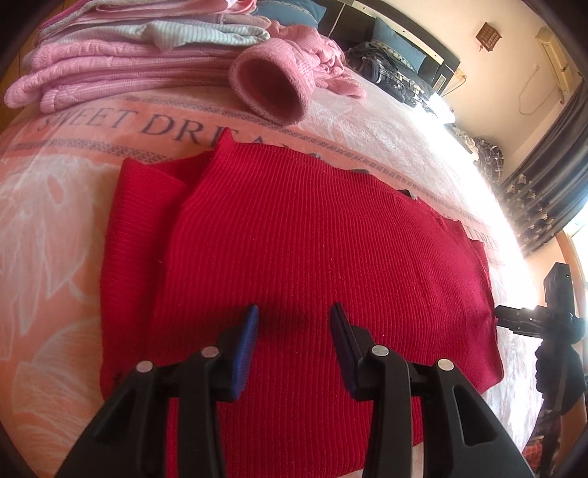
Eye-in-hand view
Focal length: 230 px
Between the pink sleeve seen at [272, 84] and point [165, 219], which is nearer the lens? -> point [165, 219]
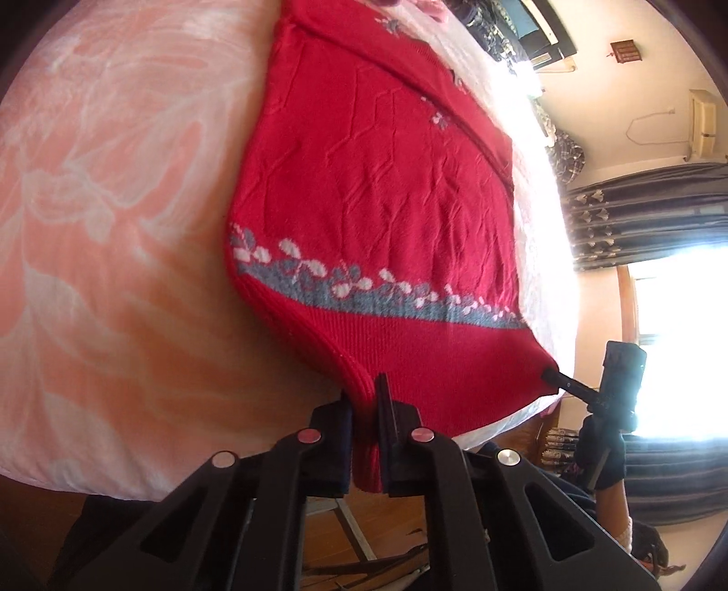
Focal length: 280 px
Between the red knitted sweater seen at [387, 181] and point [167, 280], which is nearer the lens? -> point [167, 280]
